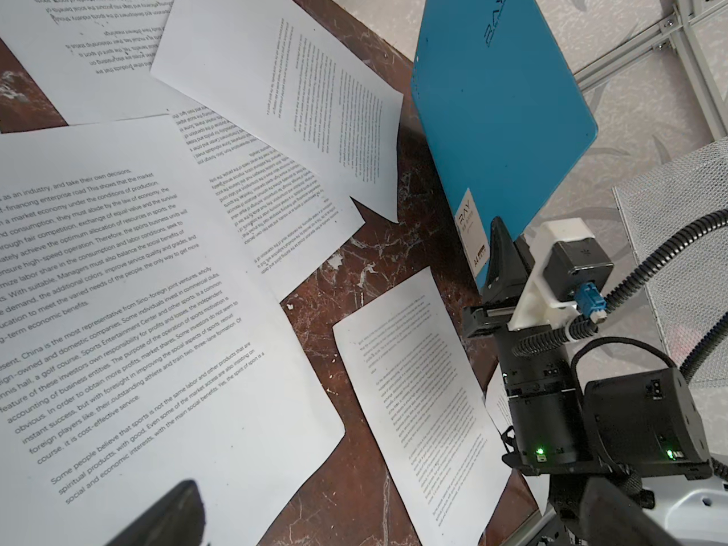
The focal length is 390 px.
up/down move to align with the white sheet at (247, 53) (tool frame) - 106 mm up
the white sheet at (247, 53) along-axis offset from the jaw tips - 391 mm
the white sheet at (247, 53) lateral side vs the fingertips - left
